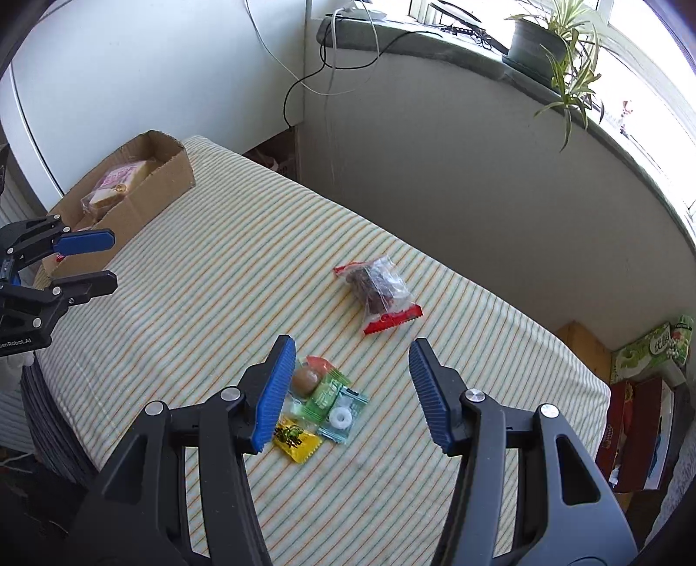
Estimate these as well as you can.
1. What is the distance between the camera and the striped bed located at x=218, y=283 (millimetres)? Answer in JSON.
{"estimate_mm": 250}
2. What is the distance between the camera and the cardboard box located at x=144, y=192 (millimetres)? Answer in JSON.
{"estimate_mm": 247}
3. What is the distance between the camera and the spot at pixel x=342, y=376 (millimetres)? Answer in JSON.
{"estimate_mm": 208}
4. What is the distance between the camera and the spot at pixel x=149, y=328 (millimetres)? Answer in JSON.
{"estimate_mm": 214}
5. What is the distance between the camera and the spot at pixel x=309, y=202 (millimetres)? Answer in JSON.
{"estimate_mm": 318}
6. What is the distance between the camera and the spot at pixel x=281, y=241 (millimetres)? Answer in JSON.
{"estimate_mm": 282}
